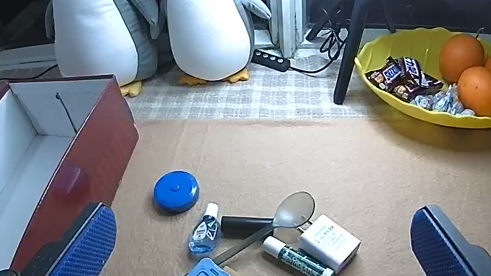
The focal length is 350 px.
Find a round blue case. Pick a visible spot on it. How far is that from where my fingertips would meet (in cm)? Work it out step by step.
Where the fingertips would meet: pixel (264, 201), depth ≈ 12.9 cm
Round blue case: pixel (176, 192), depth ≈ 36.2 cm
Forward = object depth − fingertip depth = 36.2 − 12.9 = 23.3 cm
Right of the fingertips ≈ -9.2 cm
Down from the fingertips ≈ 5.8 cm
Straight-line distance = √(forward² + right² + down²) = √(23.3² + (-9.2)² + 5.8²) = 25.7 cm
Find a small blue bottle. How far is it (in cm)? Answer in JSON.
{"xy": [204, 230], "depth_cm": 31.9}
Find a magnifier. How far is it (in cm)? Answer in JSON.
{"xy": [293, 210], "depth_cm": 33.0}
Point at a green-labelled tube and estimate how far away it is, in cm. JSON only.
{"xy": [298, 262], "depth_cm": 29.1}
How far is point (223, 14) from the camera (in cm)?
46.5
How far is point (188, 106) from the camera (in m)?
0.494
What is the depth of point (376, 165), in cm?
38.8
